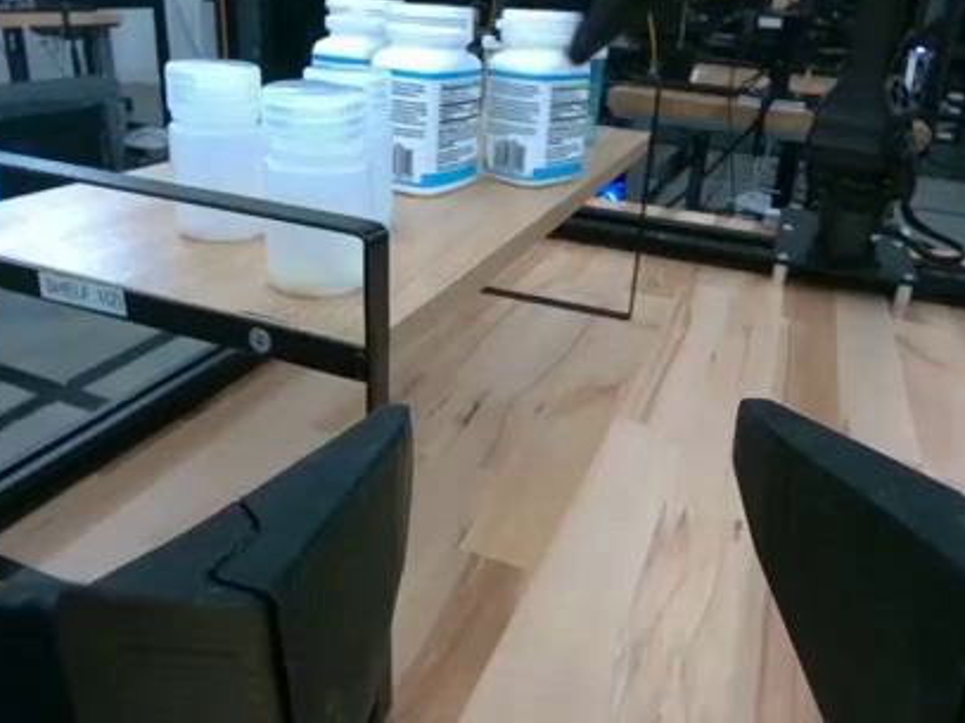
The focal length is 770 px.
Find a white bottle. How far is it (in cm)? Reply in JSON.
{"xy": [430, 60], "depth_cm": 33.7}
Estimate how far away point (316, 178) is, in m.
0.229
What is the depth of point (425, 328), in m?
0.242
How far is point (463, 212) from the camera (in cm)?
33.7
